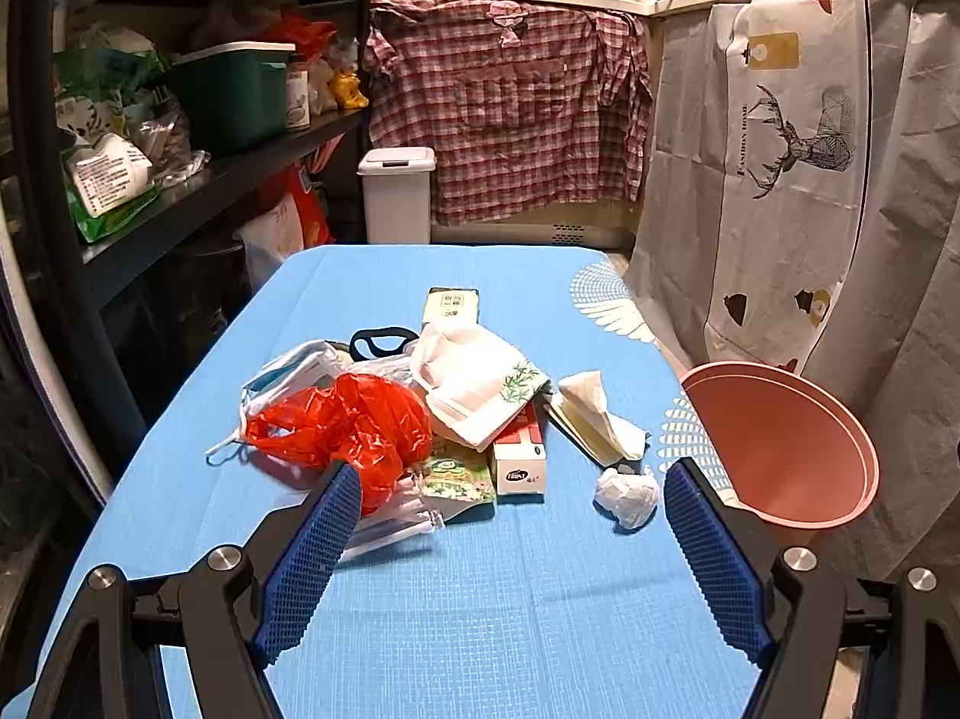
(1) With pixel columns counted from the left edge, is the white tissue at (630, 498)'s column minus the centre column positive or negative?
Solution: positive
(2) To tow the white tissue toward the nearer side edge of the picture, do you pull it left?
Solution: no
